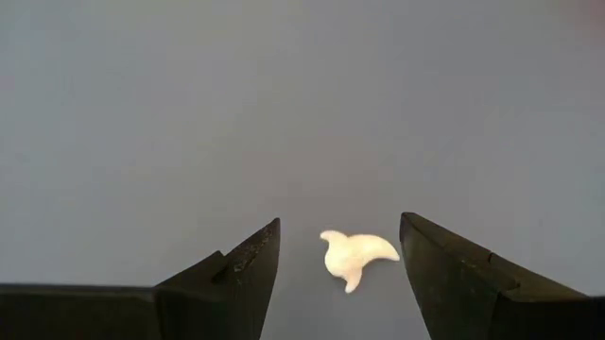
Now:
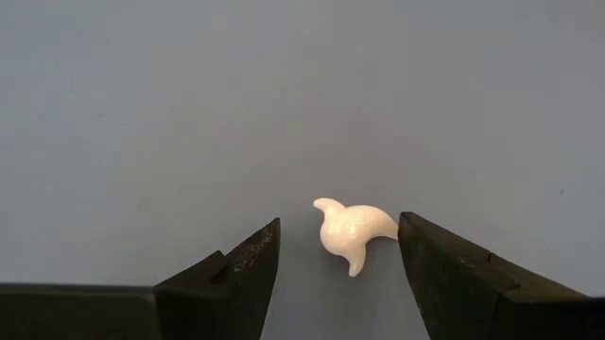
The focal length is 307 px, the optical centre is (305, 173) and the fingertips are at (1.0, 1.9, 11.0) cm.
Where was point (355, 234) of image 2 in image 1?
[355, 257]
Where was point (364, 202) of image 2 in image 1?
[363, 229]
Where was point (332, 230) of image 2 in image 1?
[335, 255]
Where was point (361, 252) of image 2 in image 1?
[359, 272]
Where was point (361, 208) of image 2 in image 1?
[362, 236]
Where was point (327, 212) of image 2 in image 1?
[332, 242]
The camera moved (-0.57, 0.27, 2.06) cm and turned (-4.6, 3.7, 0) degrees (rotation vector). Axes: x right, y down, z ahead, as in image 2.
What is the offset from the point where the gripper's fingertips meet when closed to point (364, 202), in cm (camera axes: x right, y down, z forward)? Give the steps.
In image 1: (363, 229)
Lens distortion: small
Without the rotation = (363, 229) rotated by (4.6, -3.7, 0) degrees = (342, 203)
Shift in x = 342 - 364 = -22 px
Pixels from centre = 342 - 305 = 37 px
Depth = (focal length * move right - pixels from centre * move ahead) / shift = (307 * (-0.57) - 37 * 2.06) / (-22) = (-174.99 - 76.22) / (-22) = -251.21 / (-22) = 11.4 cm
Right of the camera = (x - centre x) * depth / focal length = (364 - 305) * 11.4 / 307 = 2.2 cm
Down from the camera = (y - centre y) * depth / focal length = (202 - 173) * 11.4 / 307 = 1.1 cm
From the fingertips = (right, down, depth) - fingertips = (2.2, 1.1, 11.4) - (1.0, 1.9, 11.0) = (1.2, -0.8, 0.4) cm
Would closing now pinch that exact spot? maybe
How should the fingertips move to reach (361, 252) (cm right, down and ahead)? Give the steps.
In image 1: (359, 272)
Lens distortion: small
Without the rotation = (359, 272) rotated by (4.6, -3.7, 0) degrees = (338, 245)
Shift in x = 338 - 361 = -23 px
Pixels from centre = 338 - 305 = 33 px
Depth = (focal length * move right - pixels from centre * move ahead) / shift = (307 * (-0.57) - 33 * 2.06) / (-23) = (-174.99 - 67.98) / (-23) = -242.97 / (-23) = 10.6 cm
Right of the camera = (x - centre x) * depth / focal length = (361 - 305) * 10.6 / 307 = 1.9 cm
Down from the camera = (y - centre y) * depth / focal length = (252 - 173) * 10.6 / 307 = 2.7 cm
From the fingertips = (right, down, depth) - fingertips = (1.9, 2.7, 10.6) - (1.0, 1.9, 11.0) = (0.9, 0.8, -0.4) cm
Would closing now pinch that exact spot? yes
